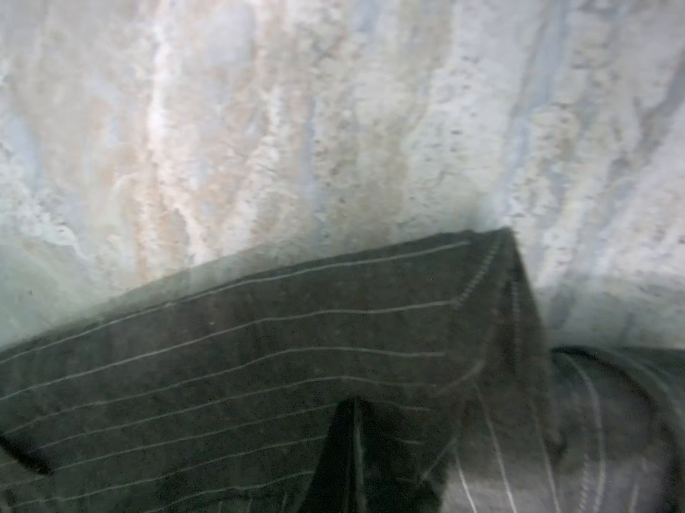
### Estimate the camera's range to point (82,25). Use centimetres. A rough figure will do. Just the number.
8

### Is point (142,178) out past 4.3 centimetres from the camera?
Yes.

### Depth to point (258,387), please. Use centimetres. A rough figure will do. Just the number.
9

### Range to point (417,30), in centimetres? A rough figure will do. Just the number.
7

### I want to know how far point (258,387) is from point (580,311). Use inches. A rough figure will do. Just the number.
4

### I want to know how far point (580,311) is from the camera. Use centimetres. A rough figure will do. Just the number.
8

